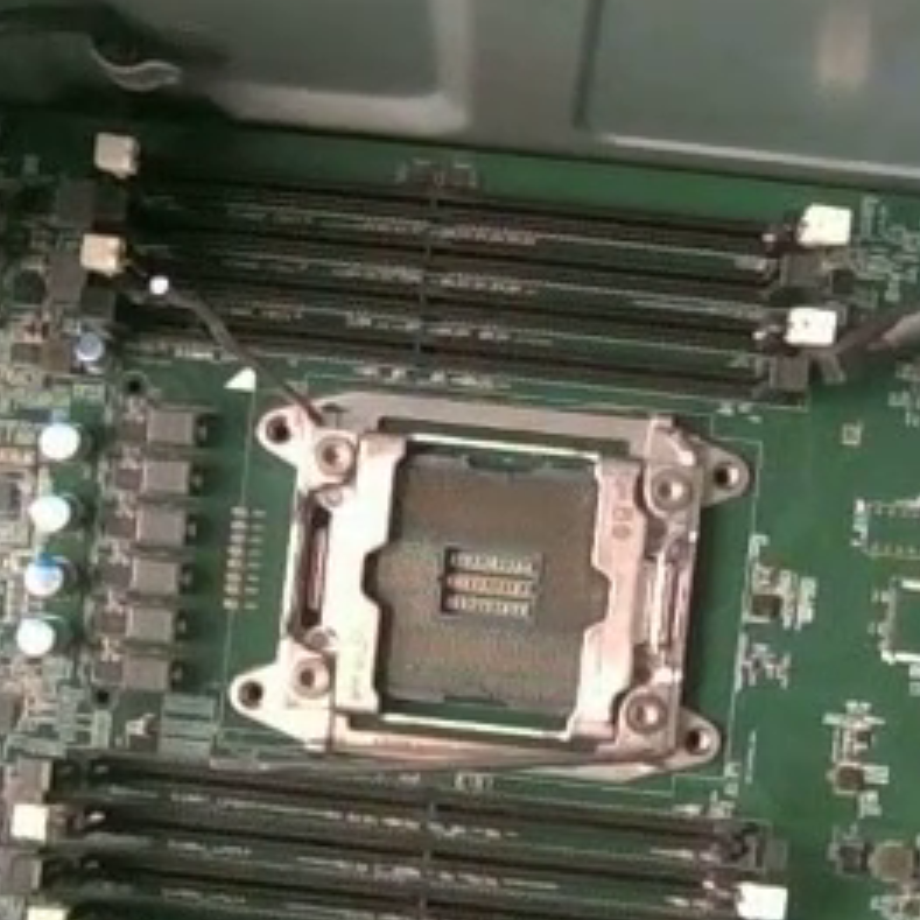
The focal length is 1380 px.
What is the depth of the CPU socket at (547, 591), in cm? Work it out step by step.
Real size ≈ 8.4 cm
Edges: (288, 568), (689, 604)
Size in the image = √((689 − 288)² + (604 − 568)²) = 403 px
Depth = focal length × real size / size in the image = 1380 × 8.4 / 403 = 28.8 cm
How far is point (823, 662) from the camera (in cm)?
29.0
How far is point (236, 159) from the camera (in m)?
0.29
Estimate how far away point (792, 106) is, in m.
0.26
